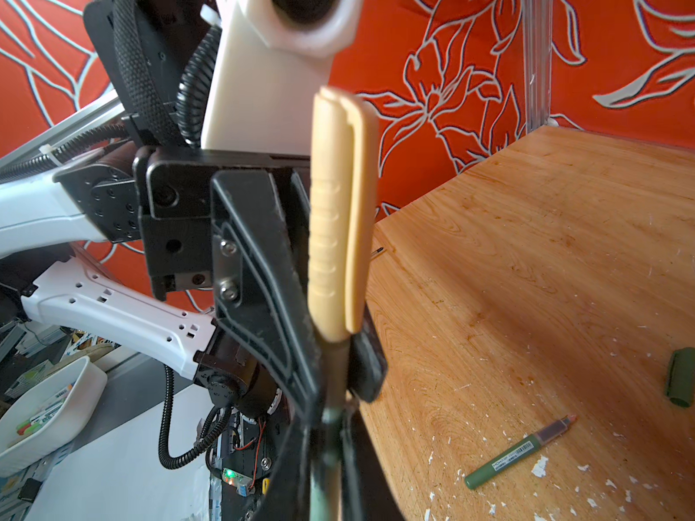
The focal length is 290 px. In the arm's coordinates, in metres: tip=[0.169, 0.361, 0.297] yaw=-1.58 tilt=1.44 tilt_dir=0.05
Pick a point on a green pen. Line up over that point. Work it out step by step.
Green pen: at (532, 442)
Spot straight below the gripper: (329, 420)
Error right in the image ≈ 0.096 m
Error up in the image ≈ 0.089 m (measured in the arm's xy plane; from this camera angle, the point appears below the landing spot)
Image right, in the arm's axes = (cos(yaw), sin(yaw)) = (cos(-1.58), sin(-1.58)) = (-0.009, -1.000)
Image up, in the arm's axes = (-sin(yaw), cos(yaw)) = (1.000, -0.009)
Move = error right × image right + error up × image up = 0.096 × (-0.009, -1.000) + 0.089 × (1.000, -0.009) = (0.088, -0.097) m
New position = tip + move = (0.169, 0.361) + (0.088, -0.097) = (0.257, 0.264) m
Length of the move = √(0.088² + (-0.097)²) = 0.131 m
Lined up already (within 0.02 m)? 0.131 ≥ 0.02, so no
